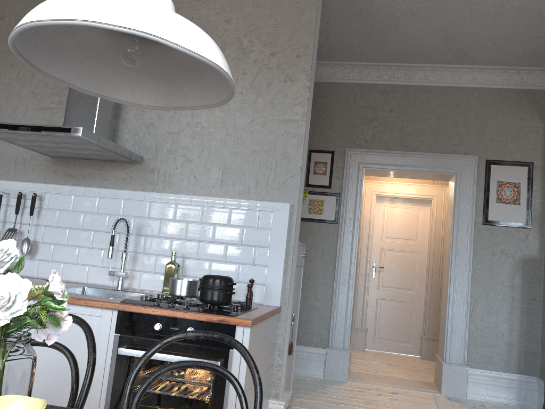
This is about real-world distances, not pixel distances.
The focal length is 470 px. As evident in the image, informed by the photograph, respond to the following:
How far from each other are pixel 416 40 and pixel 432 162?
1.25 meters

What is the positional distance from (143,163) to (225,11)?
1.22 meters

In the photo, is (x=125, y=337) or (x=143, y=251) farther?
(x=143, y=251)

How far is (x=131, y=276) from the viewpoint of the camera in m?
3.15

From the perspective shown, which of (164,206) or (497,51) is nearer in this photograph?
(164,206)

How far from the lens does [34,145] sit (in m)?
3.01

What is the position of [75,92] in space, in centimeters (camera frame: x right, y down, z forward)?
(-147, -75, 318)

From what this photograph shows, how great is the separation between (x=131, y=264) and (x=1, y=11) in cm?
228

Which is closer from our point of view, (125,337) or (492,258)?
(125,337)

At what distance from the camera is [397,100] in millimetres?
5074

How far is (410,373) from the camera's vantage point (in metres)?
5.44

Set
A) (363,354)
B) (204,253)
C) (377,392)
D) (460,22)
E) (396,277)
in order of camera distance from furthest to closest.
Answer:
(396,277)
(363,354)
(377,392)
(460,22)
(204,253)

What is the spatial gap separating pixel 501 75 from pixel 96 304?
4426 mm

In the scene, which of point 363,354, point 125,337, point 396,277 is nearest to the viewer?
point 125,337

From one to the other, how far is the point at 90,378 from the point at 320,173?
3917 millimetres

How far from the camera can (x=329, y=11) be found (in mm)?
4060

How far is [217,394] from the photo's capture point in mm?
2251

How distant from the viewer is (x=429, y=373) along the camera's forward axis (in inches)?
218

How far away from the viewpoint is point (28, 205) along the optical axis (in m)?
3.35

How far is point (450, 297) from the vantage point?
15.5 feet

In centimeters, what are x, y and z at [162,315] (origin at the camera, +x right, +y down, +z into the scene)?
(-65, 55, 233)

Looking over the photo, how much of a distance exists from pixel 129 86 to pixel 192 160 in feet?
7.40

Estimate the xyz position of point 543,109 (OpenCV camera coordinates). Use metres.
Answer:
(2.56, -0.97, 4.82)
